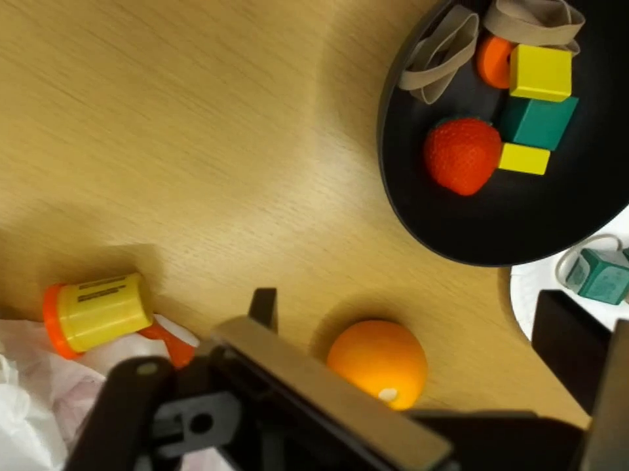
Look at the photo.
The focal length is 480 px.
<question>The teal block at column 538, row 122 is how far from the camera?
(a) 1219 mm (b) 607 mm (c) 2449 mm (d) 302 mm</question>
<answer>(d)</answer>
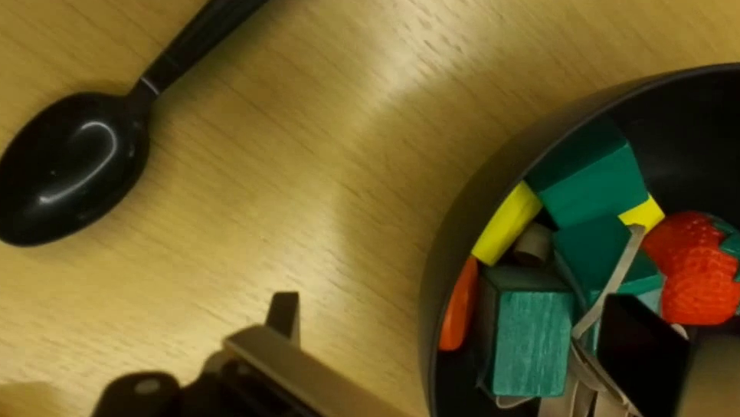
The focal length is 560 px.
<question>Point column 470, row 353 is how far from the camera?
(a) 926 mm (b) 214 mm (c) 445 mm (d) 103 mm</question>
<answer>(b)</answer>
